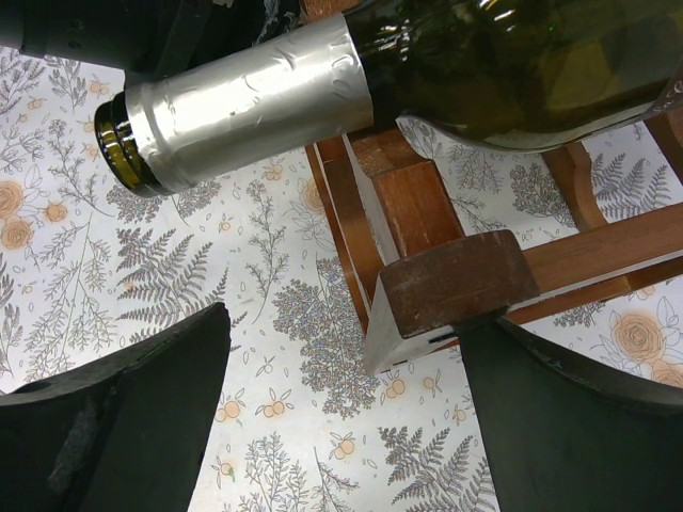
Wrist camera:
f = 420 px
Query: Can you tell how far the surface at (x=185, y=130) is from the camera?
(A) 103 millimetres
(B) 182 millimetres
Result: (A)
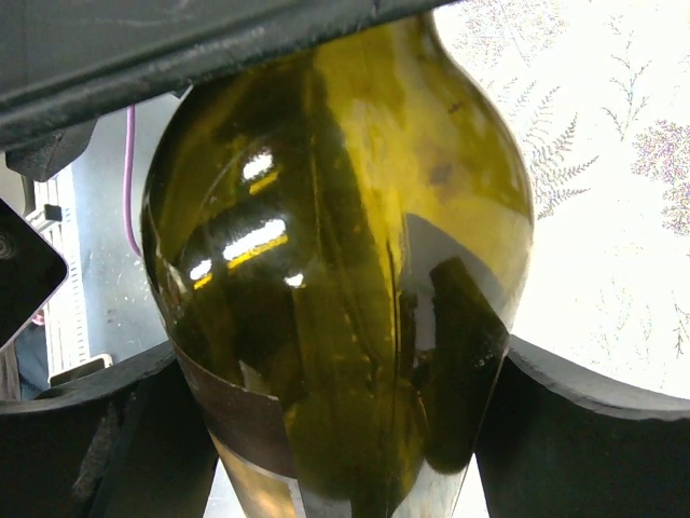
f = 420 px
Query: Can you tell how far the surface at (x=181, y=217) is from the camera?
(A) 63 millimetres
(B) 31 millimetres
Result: (A)
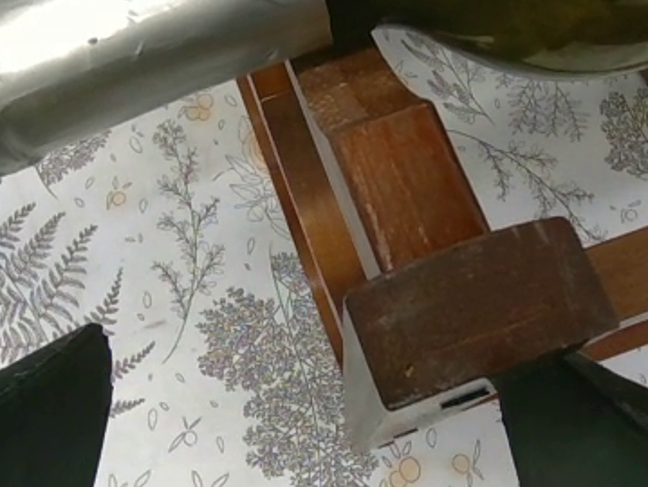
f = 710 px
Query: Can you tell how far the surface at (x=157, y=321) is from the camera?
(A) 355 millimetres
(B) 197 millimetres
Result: (A)
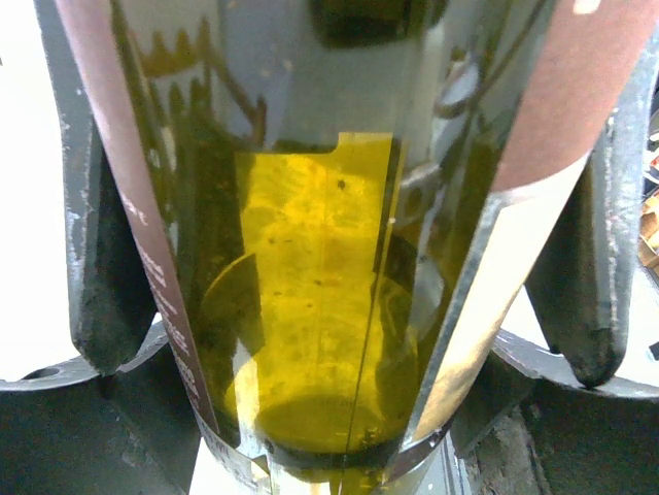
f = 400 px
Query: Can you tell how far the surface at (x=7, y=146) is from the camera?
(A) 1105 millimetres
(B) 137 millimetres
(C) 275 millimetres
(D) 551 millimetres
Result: (D)
